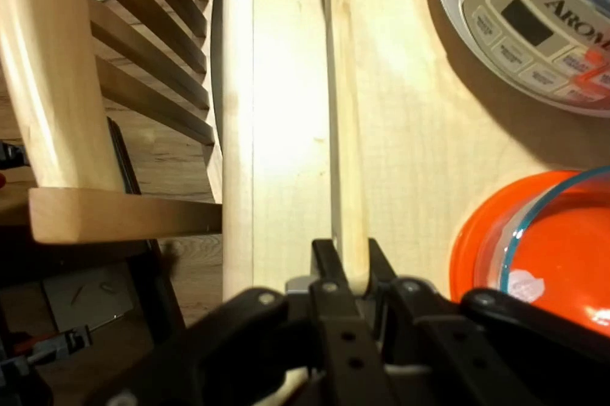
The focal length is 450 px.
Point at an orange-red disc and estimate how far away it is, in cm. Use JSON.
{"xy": [508, 196], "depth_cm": 33.7}
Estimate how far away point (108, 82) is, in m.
0.34
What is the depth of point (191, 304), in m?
1.32
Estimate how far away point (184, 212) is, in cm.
39.2
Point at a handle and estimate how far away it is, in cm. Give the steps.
Position in the image: (352, 152)
Edge pixels: (329, 147), (360, 145)
Size in the image = √((360 − 329)² + (147 − 145)²) = 31 px
Physical size ≈ 1.2 cm
Depth = focal length × physical size / size in the image = 450 × 1.2 / 31 = 17.4 cm
